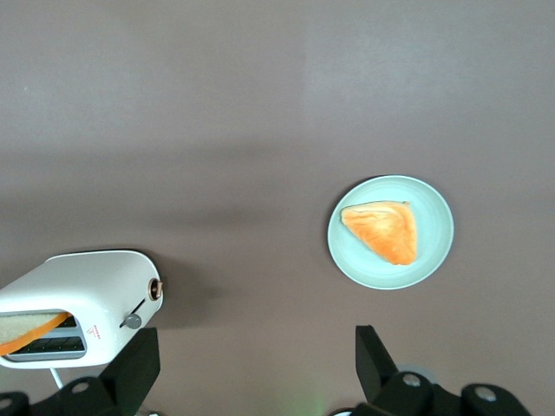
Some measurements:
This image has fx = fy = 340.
Give me the depth of the green plate. In mm, please. -> 554 mm
Where in the image do you see a toaster, and how far from the camera (in mm)? -> (88, 282), 501 mm
Let me know the depth of the point at (456, 174). In mm, please. -> 528 mm
